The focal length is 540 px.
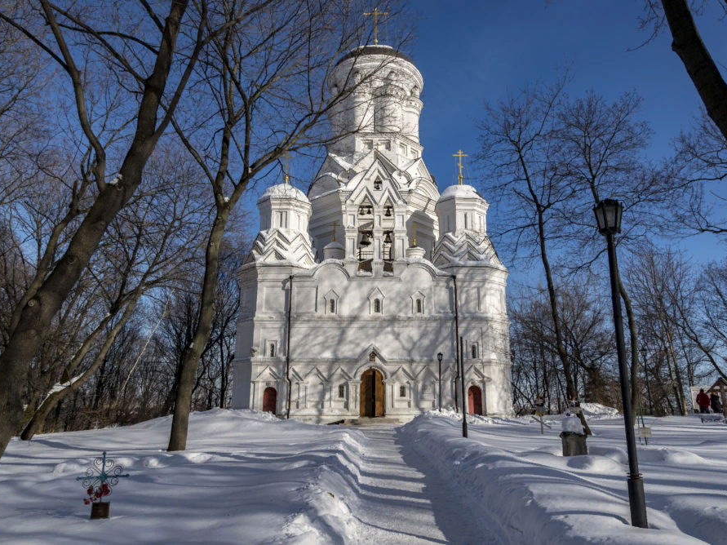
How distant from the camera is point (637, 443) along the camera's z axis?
12139 millimetres

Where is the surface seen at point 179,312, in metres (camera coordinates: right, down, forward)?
(-13.65, 3.00, 40.43)

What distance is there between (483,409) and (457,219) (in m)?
11.5

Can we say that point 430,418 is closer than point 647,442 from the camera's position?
No

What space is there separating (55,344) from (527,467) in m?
14.5

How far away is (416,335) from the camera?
98.6 ft

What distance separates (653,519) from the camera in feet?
16.5

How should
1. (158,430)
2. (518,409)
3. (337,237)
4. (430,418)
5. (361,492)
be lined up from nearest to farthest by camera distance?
1. (361,492)
2. (158,430)
3. (430,418)
4. (337,237)
5. (518,409)

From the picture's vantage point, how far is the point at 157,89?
744 centimetres

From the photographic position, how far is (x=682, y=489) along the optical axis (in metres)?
6.36

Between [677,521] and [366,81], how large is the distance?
11024 millimetres

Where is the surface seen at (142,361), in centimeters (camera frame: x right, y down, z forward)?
(-1815, 727, 4468)

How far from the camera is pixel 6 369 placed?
6.00 metres

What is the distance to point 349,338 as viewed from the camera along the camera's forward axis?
98.9ft

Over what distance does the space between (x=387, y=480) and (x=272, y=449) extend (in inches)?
144

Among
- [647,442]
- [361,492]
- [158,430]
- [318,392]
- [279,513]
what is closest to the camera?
[279,513]

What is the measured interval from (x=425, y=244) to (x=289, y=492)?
31178mm

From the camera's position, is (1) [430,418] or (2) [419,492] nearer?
(2) [419,492]

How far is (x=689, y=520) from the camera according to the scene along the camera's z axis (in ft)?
16.5

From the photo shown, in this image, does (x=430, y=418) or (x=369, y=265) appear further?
(x=369, y=265)

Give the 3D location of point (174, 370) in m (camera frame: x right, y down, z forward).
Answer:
(-14.89, 7.74, 42.79)

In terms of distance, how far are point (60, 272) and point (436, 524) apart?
5241mm

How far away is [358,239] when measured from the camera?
113ft
